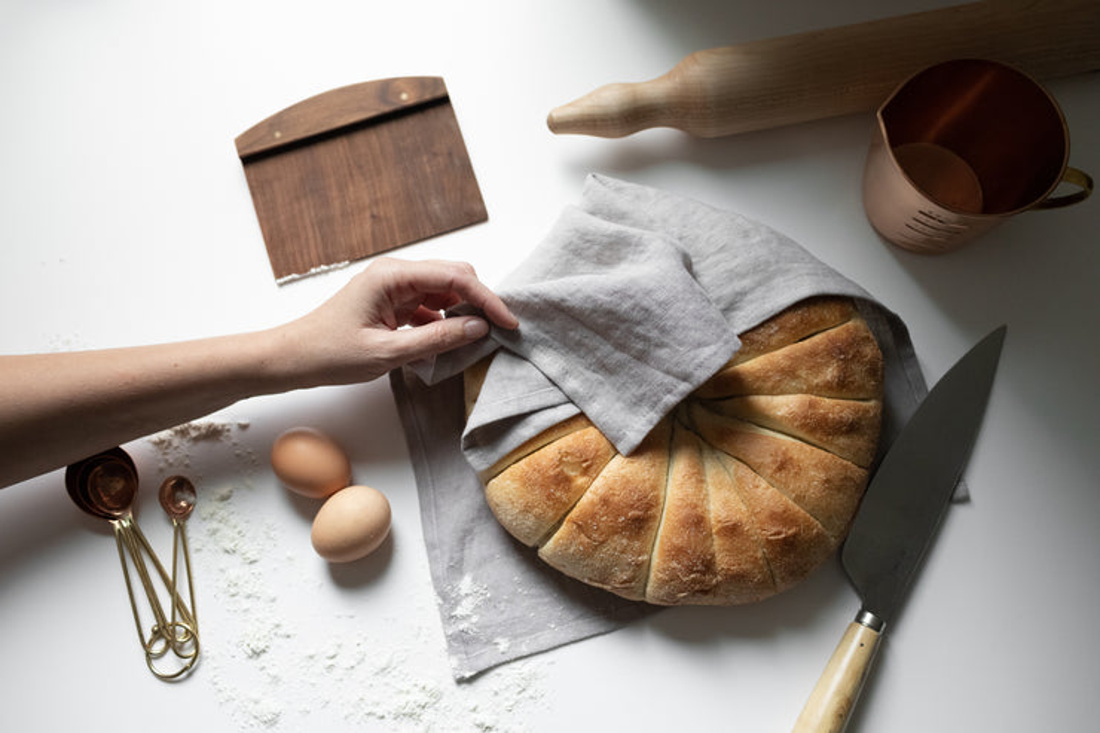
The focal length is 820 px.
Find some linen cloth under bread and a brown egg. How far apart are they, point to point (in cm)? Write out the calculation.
Linen cloth under bread: at (610, 367), depth ~ 49.0 cm
Brown egg: at (351, 524), depth ~ 50.6 cm
Difference in the image plane ~ 18.5 cm
Depth difference = 50.6 - 49.0 = 1.6 cm
Distance = sqrt(difference in the image plane**2 + depth difference**2) = sqrt(18.5**2 + 1.6**2) = 18.6 cm
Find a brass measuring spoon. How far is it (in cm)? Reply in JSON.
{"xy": [113, 504], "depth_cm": 53.5}
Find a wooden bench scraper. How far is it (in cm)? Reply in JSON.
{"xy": [358, 174], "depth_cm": 56.9}
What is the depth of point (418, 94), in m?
0.576
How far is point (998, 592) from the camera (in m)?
0.537
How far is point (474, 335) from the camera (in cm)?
49.3
